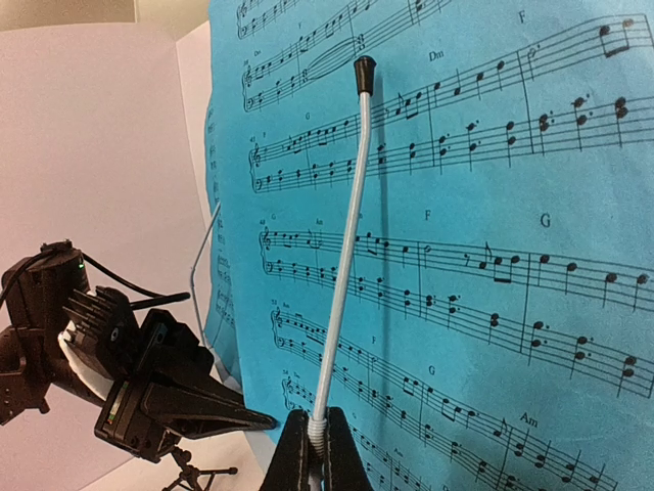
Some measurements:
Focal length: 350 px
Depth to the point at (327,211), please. Around 143 millimetres.
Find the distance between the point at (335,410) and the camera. Around 89 millimetres.
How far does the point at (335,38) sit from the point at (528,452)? Around 165 millimetres.
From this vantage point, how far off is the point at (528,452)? Around 82 millimetres.
